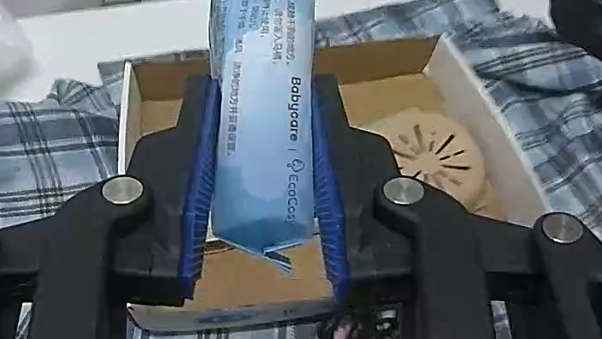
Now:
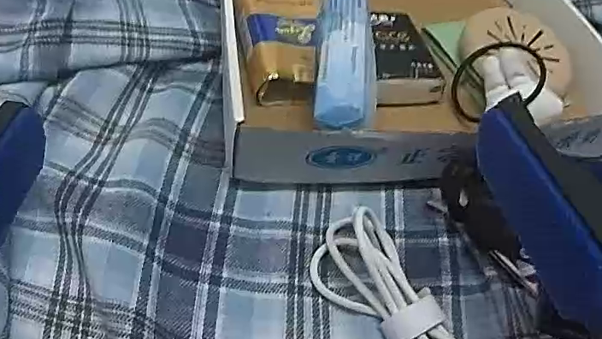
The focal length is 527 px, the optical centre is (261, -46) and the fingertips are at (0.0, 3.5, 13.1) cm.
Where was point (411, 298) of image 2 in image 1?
out of view
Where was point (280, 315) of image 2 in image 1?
out of view
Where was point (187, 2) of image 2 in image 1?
[98, 149]
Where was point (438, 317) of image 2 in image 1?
out of view
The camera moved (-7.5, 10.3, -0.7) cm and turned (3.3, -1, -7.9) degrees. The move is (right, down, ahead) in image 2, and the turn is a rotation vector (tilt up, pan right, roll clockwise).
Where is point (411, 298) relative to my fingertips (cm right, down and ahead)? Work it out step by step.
Match in image 1: out of view, so can't triangulate
Depth ≈ 16.4 cm
Right of the camera ≈ 5.8 cm
Down from the camera ≈ 13.2 cm
Offset = (right, down, depth) - fingertips = (5.8, 13.2, 16.4) - (0.0, 3.5, 13.1) = (5.8, 9.7, 3.3) cm
Between the fingers? no
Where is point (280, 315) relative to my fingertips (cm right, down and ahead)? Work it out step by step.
Match in image 1: out of view, so can't triangulate
Depth ≈ 16.7 cm
Right of the camera ≈ 0.7 cm
Down from the camera ≈ 13.8 cm
Offset = (right, down, depth) - fingertips = (0.7, 13.8, 16.7) - (0.0, 3.5, 13.1) = (0.7, 10.3, 3.6) cm
Between the fingers? no
